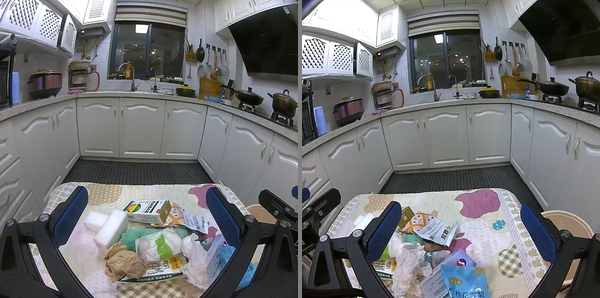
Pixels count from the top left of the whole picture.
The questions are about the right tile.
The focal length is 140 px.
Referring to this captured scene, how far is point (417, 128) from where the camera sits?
1.435 meters

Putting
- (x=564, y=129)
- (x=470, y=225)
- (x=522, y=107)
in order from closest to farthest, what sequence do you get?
(x=470, y=225) < (x=564, y=129) < (x=522, y=107)

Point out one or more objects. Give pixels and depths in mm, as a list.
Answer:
- blue packet (466, 283): 144 mm
- beige bin (570, 223): 298 mm

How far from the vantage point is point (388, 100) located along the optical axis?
5.743ft

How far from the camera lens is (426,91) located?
183.3 centimetres

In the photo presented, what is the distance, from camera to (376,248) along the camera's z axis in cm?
5.9

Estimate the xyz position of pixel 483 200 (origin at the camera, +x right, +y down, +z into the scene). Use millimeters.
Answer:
(91, 146, 380)

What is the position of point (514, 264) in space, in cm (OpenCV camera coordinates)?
(11.9, 21.6, 18.0)

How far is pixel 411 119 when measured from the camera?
1.403 m

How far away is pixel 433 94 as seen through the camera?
1798 mm

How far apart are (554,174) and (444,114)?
1.096 meters

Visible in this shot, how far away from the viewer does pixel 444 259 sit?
0.197 meters

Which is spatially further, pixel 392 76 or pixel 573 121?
pixel 392 76

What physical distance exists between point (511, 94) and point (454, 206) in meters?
1.286

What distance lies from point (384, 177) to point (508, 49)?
2086 millimetres

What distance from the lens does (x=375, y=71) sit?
5.339 ft

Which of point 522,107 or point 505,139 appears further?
point 505,139

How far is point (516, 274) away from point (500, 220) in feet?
0.485
